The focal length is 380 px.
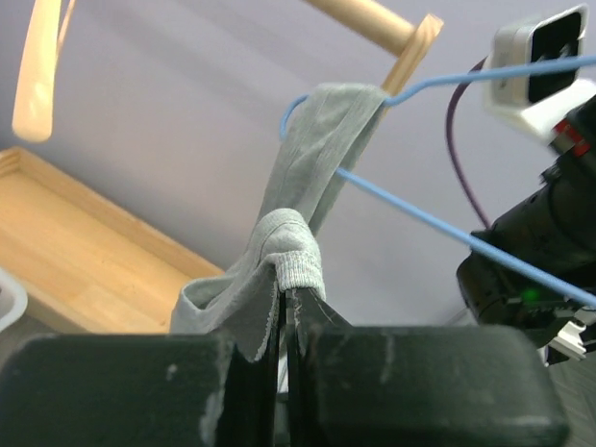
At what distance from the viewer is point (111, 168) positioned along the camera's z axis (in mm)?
740

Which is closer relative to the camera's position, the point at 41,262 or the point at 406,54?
the point at 406,54

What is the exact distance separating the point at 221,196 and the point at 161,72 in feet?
0.755

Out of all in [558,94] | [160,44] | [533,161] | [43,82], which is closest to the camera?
[558,94]

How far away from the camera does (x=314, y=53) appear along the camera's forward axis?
533 millimetres

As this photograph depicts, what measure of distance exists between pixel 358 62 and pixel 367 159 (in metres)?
0.143

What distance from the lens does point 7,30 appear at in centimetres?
64.4

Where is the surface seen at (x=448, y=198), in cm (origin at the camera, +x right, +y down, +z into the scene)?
(23.7, -3.9, 59.5)

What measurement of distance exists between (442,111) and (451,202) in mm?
147

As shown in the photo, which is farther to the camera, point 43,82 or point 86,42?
point 86,42

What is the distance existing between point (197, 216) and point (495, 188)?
527 millimetres

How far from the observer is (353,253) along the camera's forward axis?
700 mm

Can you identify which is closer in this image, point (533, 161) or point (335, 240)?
point (533, 161)

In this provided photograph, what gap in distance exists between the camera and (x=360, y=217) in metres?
0.655

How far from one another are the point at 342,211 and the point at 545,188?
428mm

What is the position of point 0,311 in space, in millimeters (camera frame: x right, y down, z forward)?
(-393, 117, 488)

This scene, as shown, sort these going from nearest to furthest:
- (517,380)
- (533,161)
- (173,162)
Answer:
(517,380)
(533,161)
(173,162)

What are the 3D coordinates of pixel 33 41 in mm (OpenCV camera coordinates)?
(-214, -147, 301)

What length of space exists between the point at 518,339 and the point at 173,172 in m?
0.723

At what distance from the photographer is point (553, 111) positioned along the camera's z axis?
199mm

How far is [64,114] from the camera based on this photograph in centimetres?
70.3

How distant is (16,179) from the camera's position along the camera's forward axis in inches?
28.35

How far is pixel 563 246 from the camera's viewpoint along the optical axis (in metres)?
0.233
